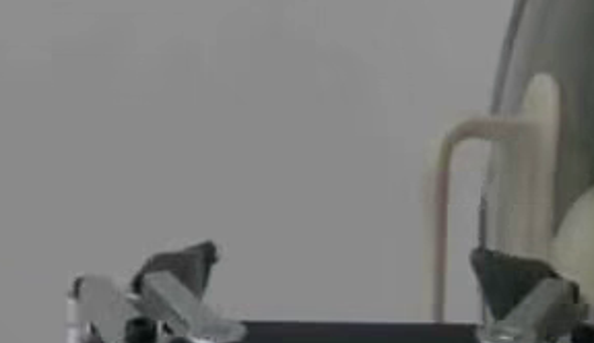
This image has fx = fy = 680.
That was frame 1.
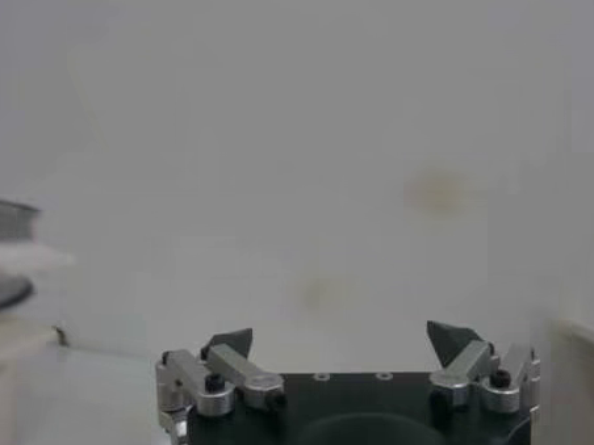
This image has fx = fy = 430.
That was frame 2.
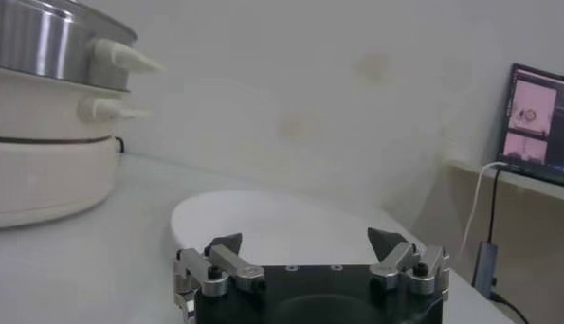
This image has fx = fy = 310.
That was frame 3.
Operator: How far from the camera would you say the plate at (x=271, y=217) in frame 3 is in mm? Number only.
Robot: 485
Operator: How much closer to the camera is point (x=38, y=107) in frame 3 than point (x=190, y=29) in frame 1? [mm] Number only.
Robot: 304
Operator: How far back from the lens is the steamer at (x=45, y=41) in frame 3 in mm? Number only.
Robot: 282
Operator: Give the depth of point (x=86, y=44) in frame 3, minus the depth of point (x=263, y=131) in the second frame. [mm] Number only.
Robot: -342
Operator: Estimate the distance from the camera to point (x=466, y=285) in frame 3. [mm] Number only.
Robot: 415
